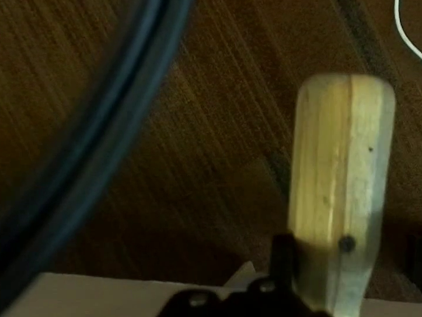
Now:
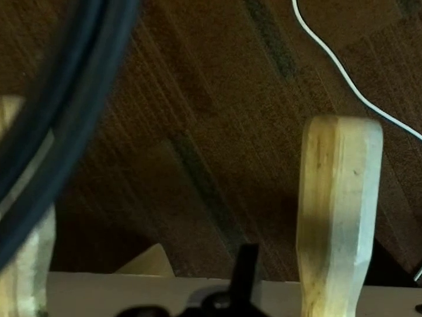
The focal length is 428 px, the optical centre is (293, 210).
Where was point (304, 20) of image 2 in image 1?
[407, 36]
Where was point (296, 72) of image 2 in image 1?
[396, 89]
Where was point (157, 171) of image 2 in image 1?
[251, 188]
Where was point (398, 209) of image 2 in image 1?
out of view
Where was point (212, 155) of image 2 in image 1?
hidden
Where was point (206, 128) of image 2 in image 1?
hidden
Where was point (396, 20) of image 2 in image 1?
out of view
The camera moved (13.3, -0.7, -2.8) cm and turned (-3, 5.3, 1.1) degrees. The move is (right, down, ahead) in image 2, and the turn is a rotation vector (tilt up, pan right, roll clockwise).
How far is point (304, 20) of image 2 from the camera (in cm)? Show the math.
Match in image 1: (407, 36)
Lens distortion: small
Corrected for the turn = (407, 36) rotated by (3, -5.3, -1.1) degrees = (364, 11)
Disparity in x = 364 − 304 = 60 px
Pixels from centre = 364 − 293 = 71 px
Depth = (focal length × move right − pixels from centre × move ahead) / disparity = (428 × 13.3 − 71 × (-2.8)) / 60 = (5692.4 − (-198.8)) / 60 = 5891.2 / 60 = 98.2 cm
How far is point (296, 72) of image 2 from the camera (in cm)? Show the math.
Match in image 1: (396, 89)
Lens distortion: small
Corrected for the turn = (396, 89) rotated by (3, -5.3, -1.1) degrees = (354, 65)
Disparity in x = 354 − 296 = 58 px
Pixels from centre = 354 − 293 = 61 px
Depth = (focal length × move right − pixels from centre × move ahead) / disparity = (428 × 13.3 − 61 × (-2.8)) / 58 = (5692.4 − (-170.8)) / 58 = 5863.2 / 58 = 101.1 cm
